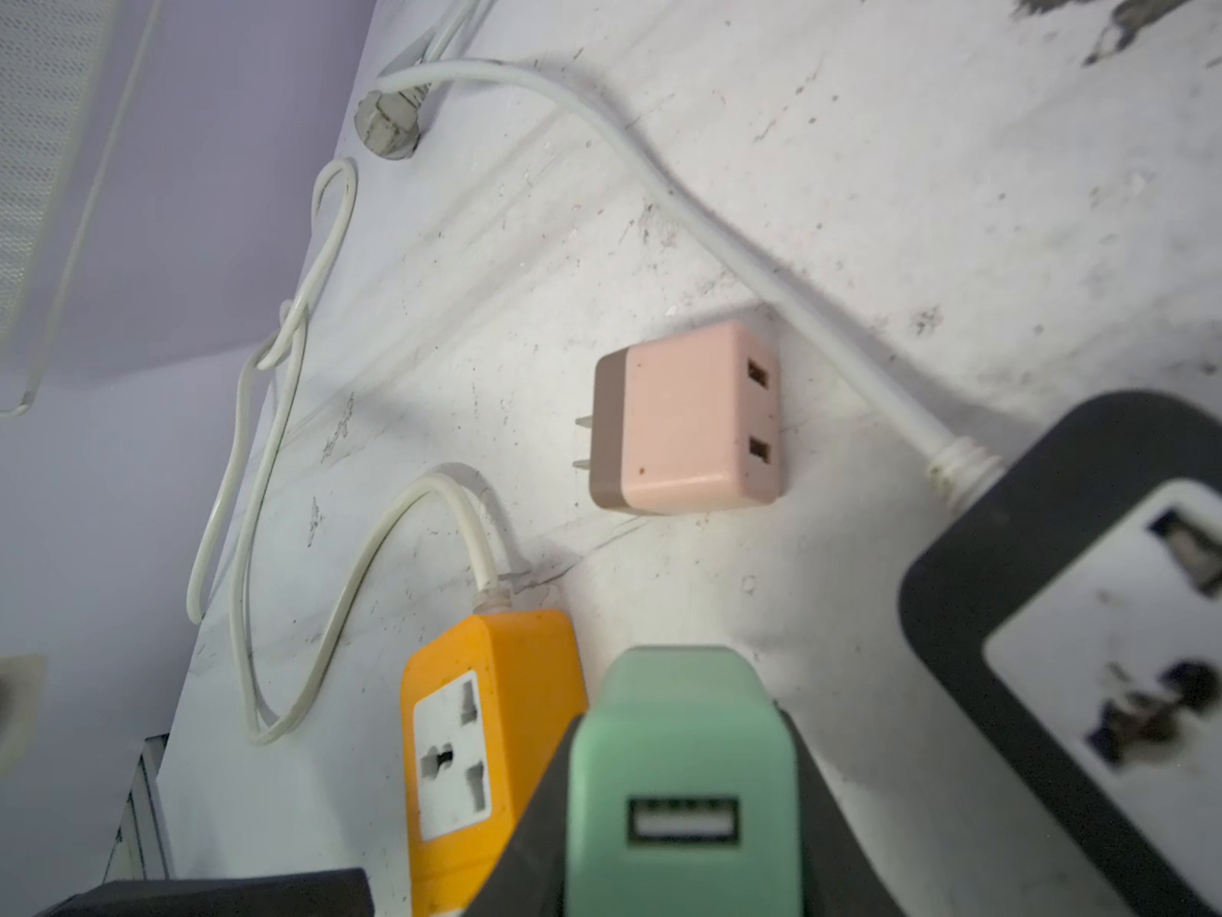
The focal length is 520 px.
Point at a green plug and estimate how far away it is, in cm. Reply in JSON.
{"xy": [682, 766], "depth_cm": 5.6}
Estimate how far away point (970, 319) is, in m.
0.11
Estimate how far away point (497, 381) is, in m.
0.22
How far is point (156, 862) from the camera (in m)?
0.37
